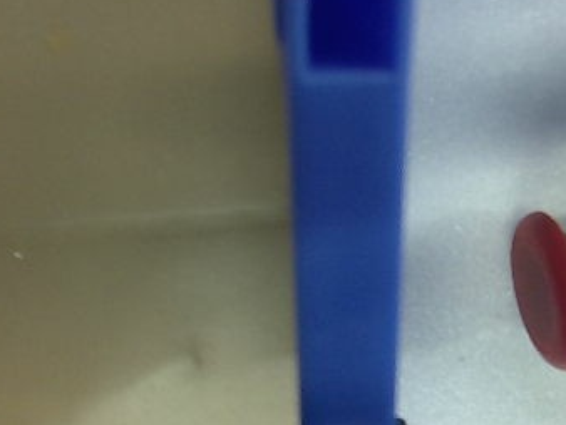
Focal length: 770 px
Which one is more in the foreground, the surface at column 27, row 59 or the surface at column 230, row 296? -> the surface at column 27, row 59
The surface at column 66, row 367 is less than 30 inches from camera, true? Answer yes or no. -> yes
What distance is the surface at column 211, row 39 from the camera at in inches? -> 10.2 inches
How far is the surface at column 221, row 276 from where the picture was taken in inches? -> 11.9 inches
